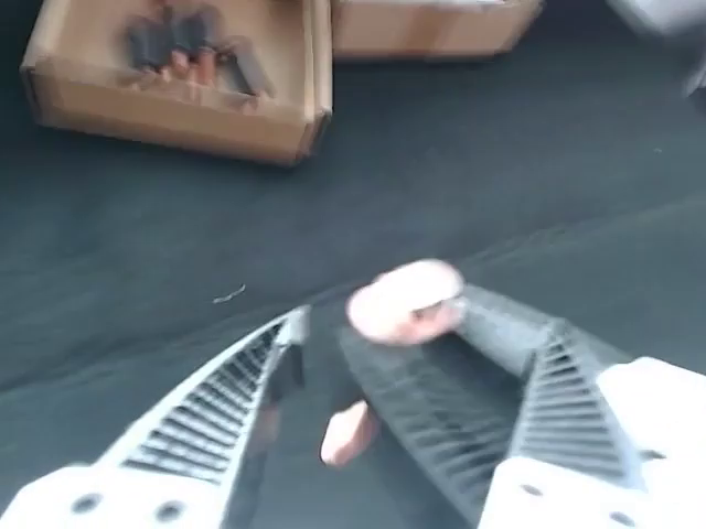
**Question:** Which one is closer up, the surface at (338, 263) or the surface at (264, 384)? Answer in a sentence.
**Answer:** The surface at (264, 384) is nearer.

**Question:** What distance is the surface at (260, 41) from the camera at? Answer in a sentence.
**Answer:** It's about 259 mm away.

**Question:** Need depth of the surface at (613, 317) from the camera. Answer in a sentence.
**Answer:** I'd estimate 276 mm.

